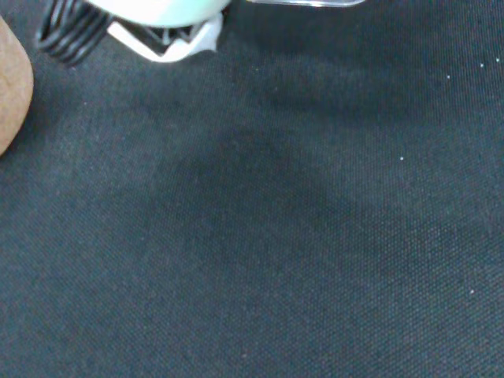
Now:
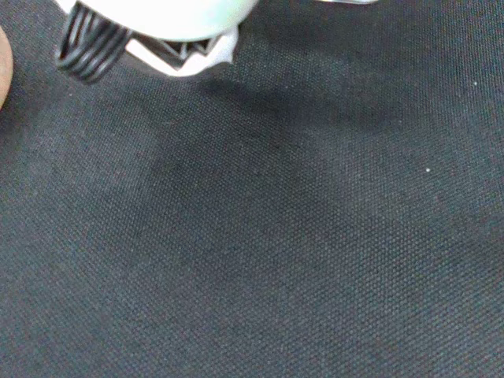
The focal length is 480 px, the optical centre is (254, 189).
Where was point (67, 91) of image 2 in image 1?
[82, 101]
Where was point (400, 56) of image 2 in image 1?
[379, 55]
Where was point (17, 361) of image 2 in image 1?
[49, 335]
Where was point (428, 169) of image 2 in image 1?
[402, 158]
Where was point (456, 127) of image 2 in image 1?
[429, 118]
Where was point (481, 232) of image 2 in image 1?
[449, 213]
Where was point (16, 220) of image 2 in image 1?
[42, 216]
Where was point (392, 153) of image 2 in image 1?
[371, 145]
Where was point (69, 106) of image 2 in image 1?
[84, 114]
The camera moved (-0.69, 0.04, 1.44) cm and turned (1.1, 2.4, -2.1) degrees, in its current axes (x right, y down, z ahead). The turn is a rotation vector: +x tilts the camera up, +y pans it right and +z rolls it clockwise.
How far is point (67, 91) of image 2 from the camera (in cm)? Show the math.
Match in image 1: (82, 101)
Lens distortion: small
Corrected for the turn = (82, 101) rotated by (-1.1, -2.4, 2.1) degrees = (63, 102)
Disparity in y = 102 - 91 = 11 px
Pixels from centre = 102 - 189 = -87 px
Depth = (focal length * move down - pixels from centre * move ahead) / disparity = (480 * 0.04 - (-87) * 1.44) / 11 = (19.2 - (-125.28)) / 11 = 144.48 / 11 = 13.1 cm
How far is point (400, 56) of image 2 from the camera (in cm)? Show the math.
Match in image 1: (379, 55)
Lens distortion: small
Corrected for the turn = (379, 55) rotated by (-1.1, -2.4, 2.1) degrees = (362, 70)
Disparity in x = 362 - 400 = -38 px
Pixels from centre = 362 - 254 = 108 px
Depth = (focal length * move right - pixels from centre * move ahead) / disparity = (480 * (-0.69) - 108 * 1.44) / (-38) = (-331.2 - 155.52) / (-38) = -486.72 / (-38) = 12.8 cm
